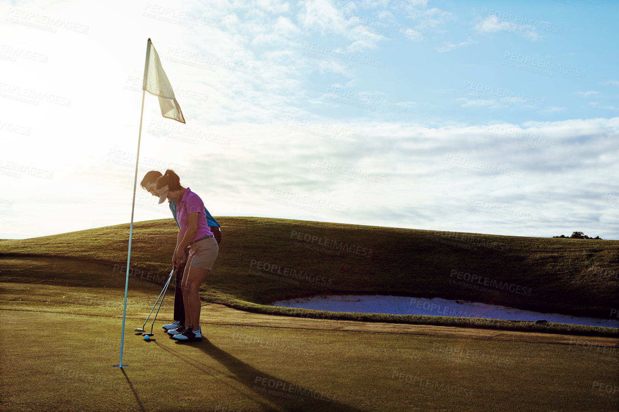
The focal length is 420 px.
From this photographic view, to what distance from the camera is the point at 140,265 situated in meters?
21.9

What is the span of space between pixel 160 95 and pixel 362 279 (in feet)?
63.8

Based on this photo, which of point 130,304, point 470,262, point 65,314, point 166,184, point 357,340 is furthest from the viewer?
point 470,262

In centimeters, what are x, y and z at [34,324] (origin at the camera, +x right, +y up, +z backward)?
(-485, -210, -739)

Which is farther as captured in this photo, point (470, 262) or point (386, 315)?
point (470, 262)

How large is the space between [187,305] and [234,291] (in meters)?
13.2

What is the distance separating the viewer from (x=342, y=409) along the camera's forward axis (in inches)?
152

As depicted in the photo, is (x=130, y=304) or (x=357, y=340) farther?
(x=130, y=304)

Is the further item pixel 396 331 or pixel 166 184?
pixel 396 331

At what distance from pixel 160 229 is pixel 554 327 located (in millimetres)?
27167

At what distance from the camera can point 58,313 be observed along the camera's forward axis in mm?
9227

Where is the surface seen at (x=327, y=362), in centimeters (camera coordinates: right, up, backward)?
(24, -211, -562)

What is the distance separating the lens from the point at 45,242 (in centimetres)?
2703

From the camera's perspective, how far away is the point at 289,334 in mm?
7906

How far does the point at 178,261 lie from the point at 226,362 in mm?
1973

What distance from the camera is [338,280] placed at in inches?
947

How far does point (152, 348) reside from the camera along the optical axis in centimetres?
599

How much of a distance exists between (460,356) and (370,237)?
25008mm

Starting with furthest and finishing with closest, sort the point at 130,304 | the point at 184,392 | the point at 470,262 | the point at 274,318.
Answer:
the point at 470,262, the point at 130,304, the point at 274,318, the point at 184,392

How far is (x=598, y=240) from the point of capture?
109 ft

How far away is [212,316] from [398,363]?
6448 mm

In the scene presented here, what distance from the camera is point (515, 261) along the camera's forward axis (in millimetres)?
27641

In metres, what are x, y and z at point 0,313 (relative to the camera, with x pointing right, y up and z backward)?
(-6.38, -2.22, -8.62)
